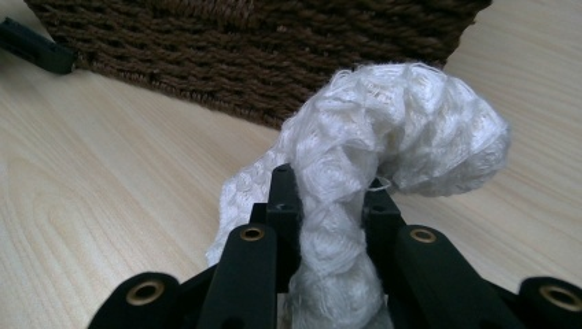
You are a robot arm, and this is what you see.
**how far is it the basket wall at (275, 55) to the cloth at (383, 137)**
Around 4.0 in, point to point.

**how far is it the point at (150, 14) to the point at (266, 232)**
Around 6.0 in, point to point.

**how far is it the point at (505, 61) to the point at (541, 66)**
Around 1.0 in, point to point.

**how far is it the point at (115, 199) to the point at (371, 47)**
Around 6.3 in, point to point.

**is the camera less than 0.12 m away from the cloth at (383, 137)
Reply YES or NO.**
YES

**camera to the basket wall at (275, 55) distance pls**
I'd estimate 6.4 in.

